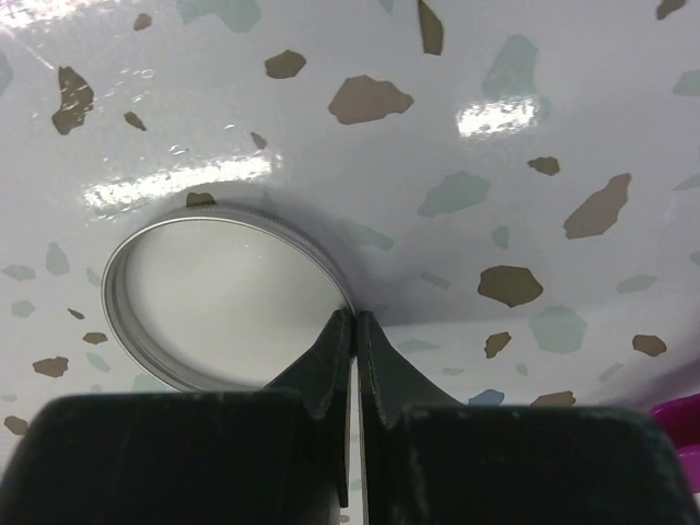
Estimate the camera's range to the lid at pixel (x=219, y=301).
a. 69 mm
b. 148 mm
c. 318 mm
b.
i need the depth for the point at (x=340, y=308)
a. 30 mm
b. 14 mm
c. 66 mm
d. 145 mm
d.
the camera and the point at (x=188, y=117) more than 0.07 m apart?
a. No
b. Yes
b.
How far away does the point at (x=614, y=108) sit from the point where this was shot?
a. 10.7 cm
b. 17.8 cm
a.
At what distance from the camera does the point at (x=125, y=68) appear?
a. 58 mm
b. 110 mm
b.
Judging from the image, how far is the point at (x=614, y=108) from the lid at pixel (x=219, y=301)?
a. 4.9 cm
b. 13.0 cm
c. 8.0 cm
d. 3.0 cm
b.
